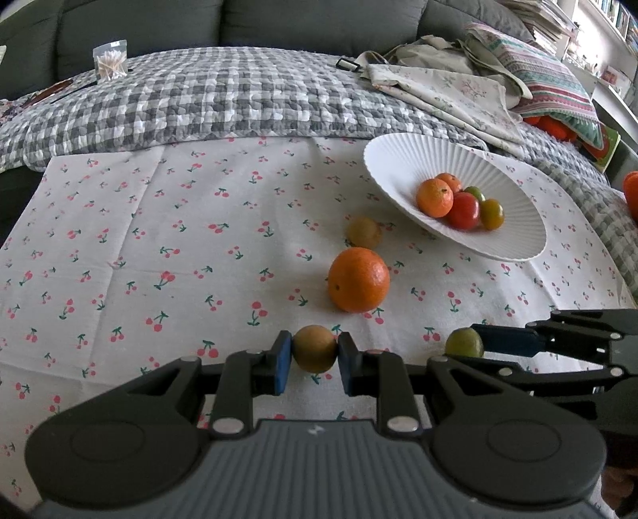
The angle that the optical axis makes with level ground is 49 degrees.
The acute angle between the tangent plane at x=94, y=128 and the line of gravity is 44 degrees.
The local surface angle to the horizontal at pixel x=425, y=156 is 27 degrees.
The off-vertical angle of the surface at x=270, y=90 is 67 degrees.
